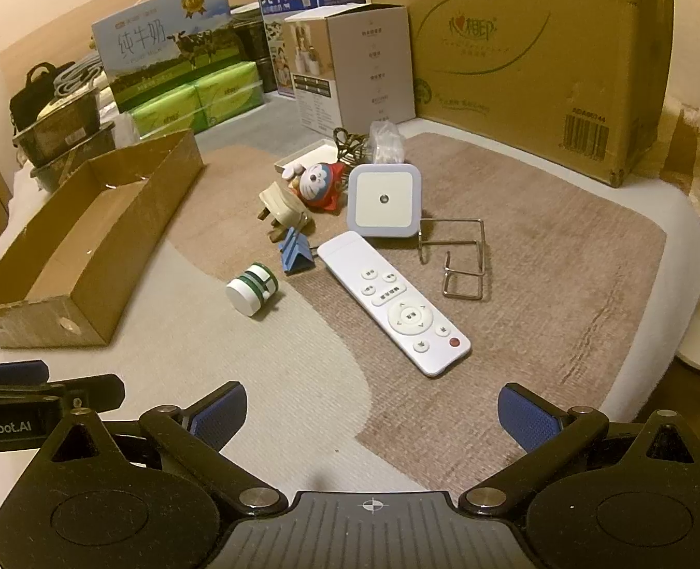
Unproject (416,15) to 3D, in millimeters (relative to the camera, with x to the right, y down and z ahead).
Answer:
(84, -367, 430)

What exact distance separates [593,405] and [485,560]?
0.212 metres

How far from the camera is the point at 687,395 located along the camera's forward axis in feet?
2.062

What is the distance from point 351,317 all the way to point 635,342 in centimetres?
21.6

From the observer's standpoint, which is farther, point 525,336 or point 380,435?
point 525,336

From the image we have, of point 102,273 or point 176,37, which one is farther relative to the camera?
point 176,37

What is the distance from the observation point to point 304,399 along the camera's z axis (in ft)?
0.791

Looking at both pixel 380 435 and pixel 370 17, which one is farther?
pixel 370 17

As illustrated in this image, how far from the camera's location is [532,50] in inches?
13.32

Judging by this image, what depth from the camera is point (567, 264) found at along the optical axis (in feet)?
0.949

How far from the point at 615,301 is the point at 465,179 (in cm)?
21.4

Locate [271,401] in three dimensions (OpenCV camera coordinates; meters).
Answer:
(-0.052, 0.076, 0.243)

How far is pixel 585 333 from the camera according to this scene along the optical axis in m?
0.238

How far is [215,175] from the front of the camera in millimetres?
502

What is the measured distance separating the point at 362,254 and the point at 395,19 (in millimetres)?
359

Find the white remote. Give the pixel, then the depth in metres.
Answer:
[392, 303], 0.272 metres

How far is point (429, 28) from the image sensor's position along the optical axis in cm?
42.8

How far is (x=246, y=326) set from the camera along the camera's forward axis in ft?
0.966
